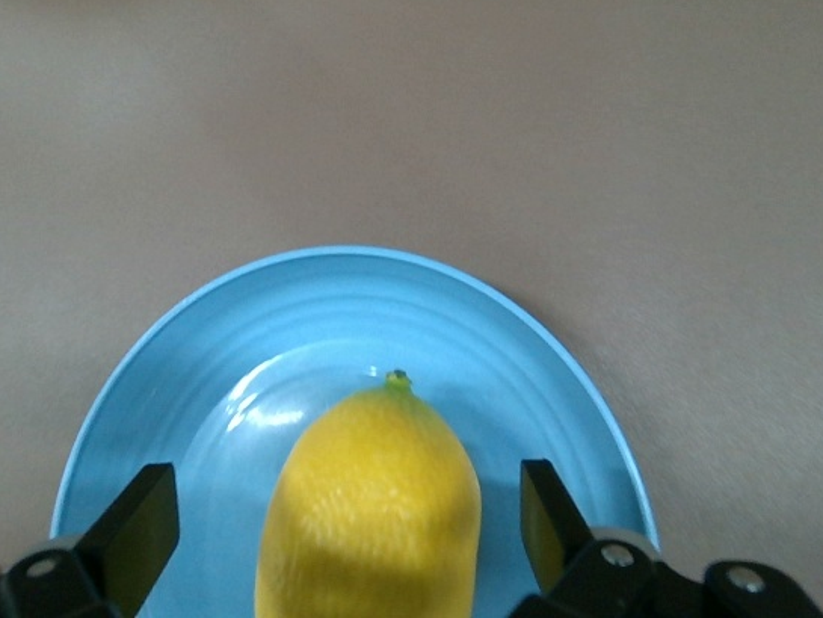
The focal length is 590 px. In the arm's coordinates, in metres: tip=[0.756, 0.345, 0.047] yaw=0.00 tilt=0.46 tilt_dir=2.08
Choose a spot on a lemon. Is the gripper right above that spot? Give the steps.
Lemon: pixel (369, 503)
Where the gripper would land: (350, 470)
Error right in the picture: about 0.009 m
Error up in the picture: about -0.007 m
Picture right, in the arm's axes = (cos(yaw), sin(yaw)) = (cos(0.00), sin(0.00)) = (1.000, 0.000)
Picture up, in the arm's axes = (-sin(yaw), cos(yaw)) = (0.000, 1.000)
Move = error right * picture right + error up * picture up = 0.009 * (1.000, 0.000) + (-0.007) * (0.000, 1.000) = (0.009, -0.007) m
Target = tip + move = (0.756, 0.345) + (0.009, -0.007) = (0.765, 0.338) m
Distance to move = sqrt(0.009^2 + (-0.007)^2) = 0.011 m
Lined up (within 0.02 m)? 0.011 < 0.02, so yes
